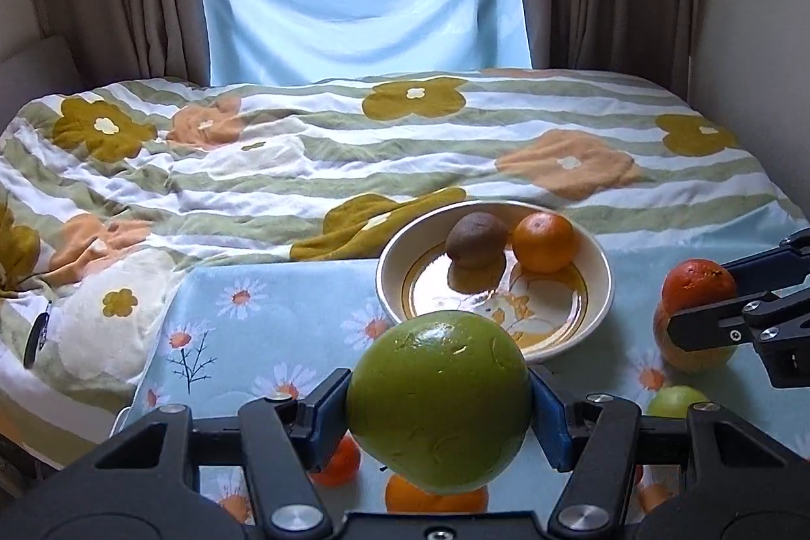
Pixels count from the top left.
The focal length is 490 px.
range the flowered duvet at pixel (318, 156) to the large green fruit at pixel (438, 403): 96.4 centimetres
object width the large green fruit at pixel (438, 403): 4.8 centimetres
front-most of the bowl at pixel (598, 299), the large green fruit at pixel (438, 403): the large green fruit
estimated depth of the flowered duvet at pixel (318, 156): 100.1 centimetres
